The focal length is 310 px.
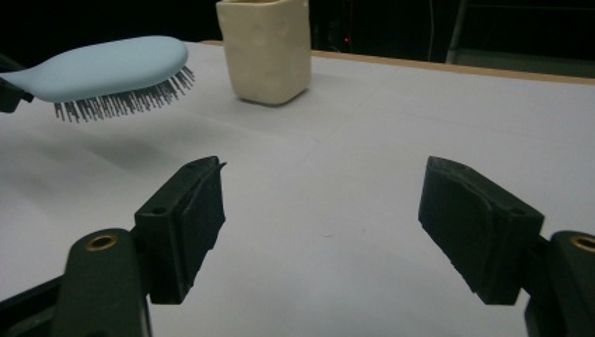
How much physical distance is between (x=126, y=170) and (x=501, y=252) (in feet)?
0.901

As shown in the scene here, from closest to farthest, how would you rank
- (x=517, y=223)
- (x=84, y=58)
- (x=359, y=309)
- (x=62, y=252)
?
(x=517, y=223) < (x=359, y=309) < (x=62, y=252) < (x=84, y=58)

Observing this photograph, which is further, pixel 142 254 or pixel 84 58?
pixel 84 58

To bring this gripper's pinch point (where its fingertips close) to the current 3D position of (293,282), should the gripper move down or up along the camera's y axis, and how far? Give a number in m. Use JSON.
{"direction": "down", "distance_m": 0.055}

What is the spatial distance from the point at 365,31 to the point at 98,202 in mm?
1642

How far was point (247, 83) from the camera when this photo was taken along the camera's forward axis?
0.344m

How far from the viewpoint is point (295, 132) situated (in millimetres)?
299

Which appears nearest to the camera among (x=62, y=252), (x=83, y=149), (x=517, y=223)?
(x=517, y=223)

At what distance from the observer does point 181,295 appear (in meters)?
0.072

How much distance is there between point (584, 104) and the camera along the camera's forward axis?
12.17 inches

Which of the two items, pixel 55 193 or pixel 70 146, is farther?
pixel 70 146

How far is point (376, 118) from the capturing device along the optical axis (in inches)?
12.28

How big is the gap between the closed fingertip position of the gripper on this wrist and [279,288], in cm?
7.8

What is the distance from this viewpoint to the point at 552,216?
19.0 cm

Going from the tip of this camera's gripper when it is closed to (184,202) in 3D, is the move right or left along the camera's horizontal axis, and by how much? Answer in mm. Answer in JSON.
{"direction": "left", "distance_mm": 36}

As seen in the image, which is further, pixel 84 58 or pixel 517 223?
pixel 84 58

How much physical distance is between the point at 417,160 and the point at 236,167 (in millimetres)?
149

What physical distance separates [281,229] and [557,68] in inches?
65.19

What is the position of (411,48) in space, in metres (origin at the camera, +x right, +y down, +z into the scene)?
(0.578, -0.602, 1.528)

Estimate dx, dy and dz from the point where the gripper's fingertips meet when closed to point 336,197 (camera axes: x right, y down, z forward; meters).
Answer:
(0.019, 0.014, 0.105)

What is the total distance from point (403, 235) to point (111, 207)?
0.207 m

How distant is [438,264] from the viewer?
16.8 centimetres

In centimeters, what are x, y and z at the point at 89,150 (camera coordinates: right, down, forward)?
(-20.3, -1.7, 29.6)

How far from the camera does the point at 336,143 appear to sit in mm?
276

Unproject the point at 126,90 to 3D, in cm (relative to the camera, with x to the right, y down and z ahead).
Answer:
(-12.9, -5.9, 23.1)

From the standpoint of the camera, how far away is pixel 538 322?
64 millimetres

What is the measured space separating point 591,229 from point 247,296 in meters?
0.205
